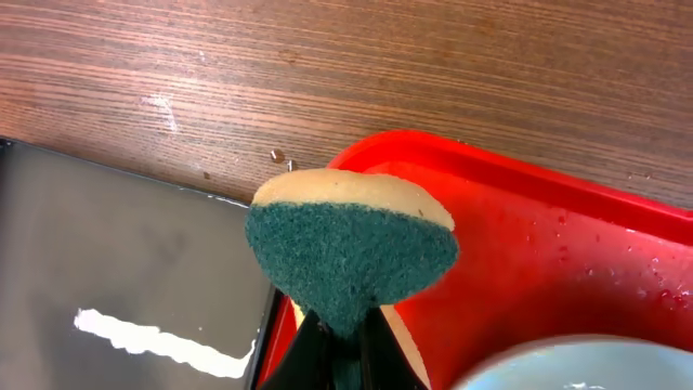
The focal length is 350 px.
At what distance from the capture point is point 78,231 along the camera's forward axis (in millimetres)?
202

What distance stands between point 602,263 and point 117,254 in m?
0.274

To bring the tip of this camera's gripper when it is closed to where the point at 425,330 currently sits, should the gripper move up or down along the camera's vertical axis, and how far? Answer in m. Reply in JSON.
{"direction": "down", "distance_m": 0.043}

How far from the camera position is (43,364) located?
20.9cm

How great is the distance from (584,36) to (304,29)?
150mm

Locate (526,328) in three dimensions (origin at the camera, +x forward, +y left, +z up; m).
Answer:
(0.196, -0.101, -0.075)

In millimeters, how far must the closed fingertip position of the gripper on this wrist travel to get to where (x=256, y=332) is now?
126

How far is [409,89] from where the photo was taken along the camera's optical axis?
19.1 cm

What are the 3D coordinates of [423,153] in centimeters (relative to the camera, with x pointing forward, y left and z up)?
(18.2, -3.9, 2.2)

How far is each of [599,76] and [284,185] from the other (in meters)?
0.190

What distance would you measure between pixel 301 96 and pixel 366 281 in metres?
0.137

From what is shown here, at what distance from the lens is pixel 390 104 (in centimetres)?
19.2

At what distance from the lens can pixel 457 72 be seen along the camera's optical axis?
190 mm

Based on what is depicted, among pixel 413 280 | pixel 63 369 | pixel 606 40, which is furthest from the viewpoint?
pixel 63 369

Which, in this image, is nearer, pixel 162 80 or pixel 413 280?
pixel 413 280

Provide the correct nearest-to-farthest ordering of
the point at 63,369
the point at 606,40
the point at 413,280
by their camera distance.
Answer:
the point at 413,280 < the point at 606,40 < the point at 63,369

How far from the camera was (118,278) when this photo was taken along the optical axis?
203 mm

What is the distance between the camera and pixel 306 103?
19.4cm

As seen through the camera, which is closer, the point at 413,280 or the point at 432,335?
the point at 413,280

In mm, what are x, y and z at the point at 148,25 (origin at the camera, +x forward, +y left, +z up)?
(195, 111, 96)

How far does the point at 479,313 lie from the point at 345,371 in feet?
0.457

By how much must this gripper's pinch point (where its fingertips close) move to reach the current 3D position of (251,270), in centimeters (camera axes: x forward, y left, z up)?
(10.4, 5.3, -0.8)

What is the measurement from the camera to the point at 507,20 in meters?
0.187

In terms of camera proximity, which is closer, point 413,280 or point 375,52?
point 413,280

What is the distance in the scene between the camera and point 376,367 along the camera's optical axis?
62mm

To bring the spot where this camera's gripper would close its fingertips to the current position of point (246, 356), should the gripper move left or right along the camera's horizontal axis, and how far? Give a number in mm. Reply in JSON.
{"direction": "left", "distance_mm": 58}

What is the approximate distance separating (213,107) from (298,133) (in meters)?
0.050
